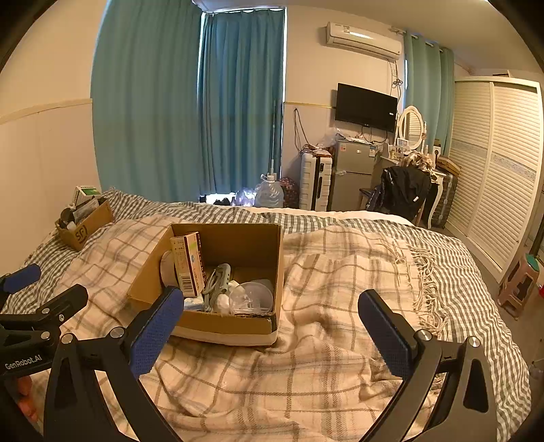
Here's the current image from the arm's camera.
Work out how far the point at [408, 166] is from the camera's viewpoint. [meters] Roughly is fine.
The distance from the camera to the point at [408, 166] is 1.3 meters.
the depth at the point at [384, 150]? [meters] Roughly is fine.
The point at [384, 150] is at a depth of 2.1 meters.
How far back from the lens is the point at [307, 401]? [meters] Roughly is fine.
From the viewpoint of this photo, the point at [307, 401] is 0.2 meters away.
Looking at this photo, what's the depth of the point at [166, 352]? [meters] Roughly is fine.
From where the picture was taken, the point at [166, 352] is about 0.3 meters away.
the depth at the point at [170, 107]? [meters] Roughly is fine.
The depth of the point at [170, 107] is 1.4 meters.
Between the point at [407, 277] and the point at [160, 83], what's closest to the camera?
Of the point at [407, 277] and the point at [160, 83], the shallower in depth is the point at [407, 277].
